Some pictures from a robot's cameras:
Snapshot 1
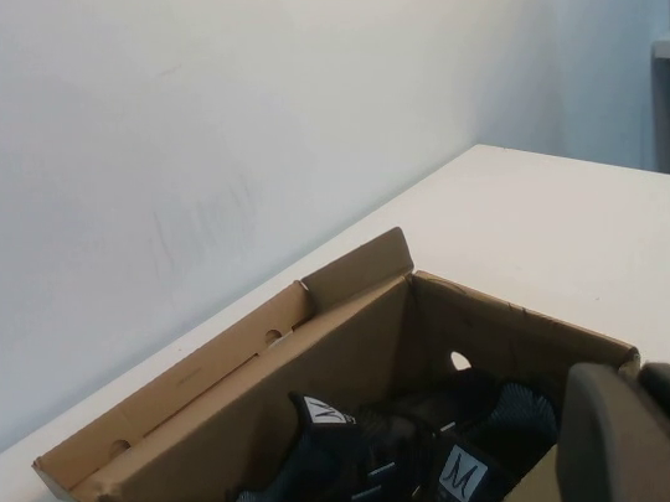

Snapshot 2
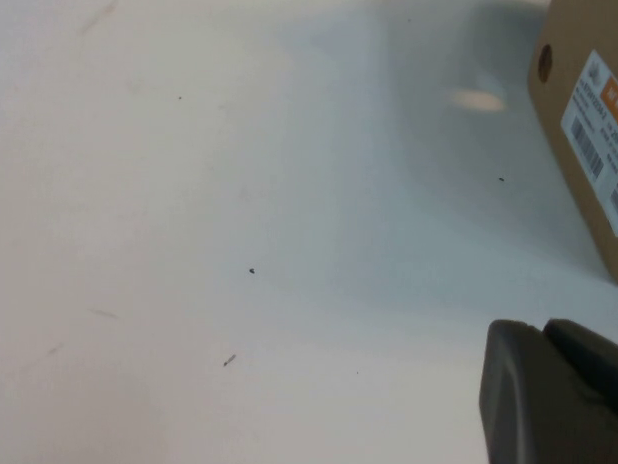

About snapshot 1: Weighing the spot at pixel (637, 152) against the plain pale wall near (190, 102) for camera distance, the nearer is the plain pale wall near (190, 102).
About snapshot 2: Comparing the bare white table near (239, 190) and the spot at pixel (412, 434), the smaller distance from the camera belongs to the spot at pixel (412, 434).
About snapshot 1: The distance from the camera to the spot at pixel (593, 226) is 889 millimetres.
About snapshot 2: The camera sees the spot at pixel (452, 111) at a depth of 417 millimetres.
